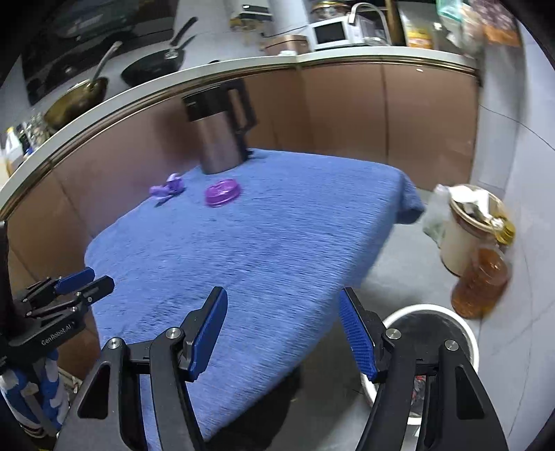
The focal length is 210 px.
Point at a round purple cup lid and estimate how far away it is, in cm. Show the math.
Pixel: (224, 191)
Edges: (205, 200), (238, 184)
Span in pixels = sqrt((238 - 205)**2 + (200 - 184)**2) = 37 px
Actual span ~ 7.3 cm
Depth = focal length * actual span / span in pixels = 210 * 7.3 / 37 = 41.4 cm
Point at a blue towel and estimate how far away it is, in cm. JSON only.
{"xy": [309, 223], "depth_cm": 30.3}
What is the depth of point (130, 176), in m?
0.500
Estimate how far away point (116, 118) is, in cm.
40.0
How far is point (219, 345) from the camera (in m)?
0.186
